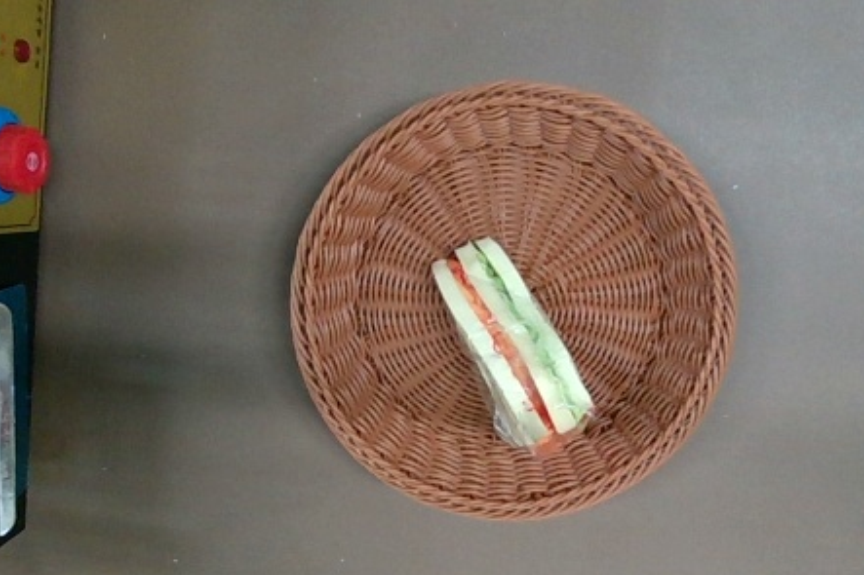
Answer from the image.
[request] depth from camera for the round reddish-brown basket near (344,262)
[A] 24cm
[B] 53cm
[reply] B
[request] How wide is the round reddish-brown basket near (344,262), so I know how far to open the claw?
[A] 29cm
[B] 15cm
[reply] A
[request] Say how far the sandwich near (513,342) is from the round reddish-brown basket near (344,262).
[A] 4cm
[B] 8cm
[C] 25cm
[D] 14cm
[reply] D
